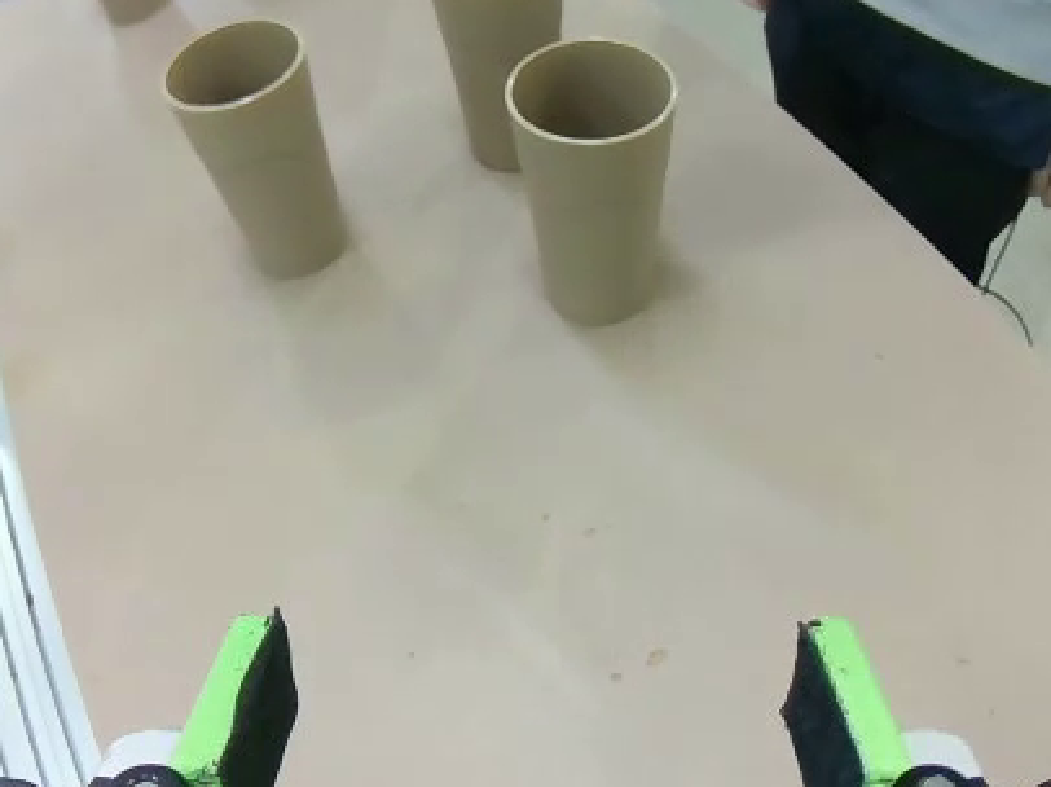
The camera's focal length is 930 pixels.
Q: Ignore everything else; how wide is the brown cup located at 231,110?
A: roughly 0.071 m
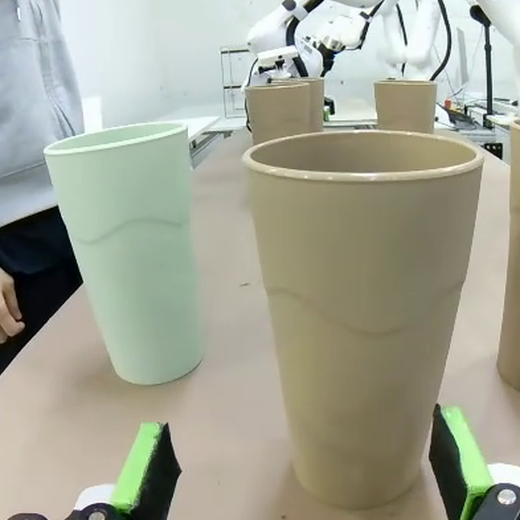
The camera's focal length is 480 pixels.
Q: Ignore everything else; how wide is the mint-green cup located at 121,180?
A: roughly 0.072 m
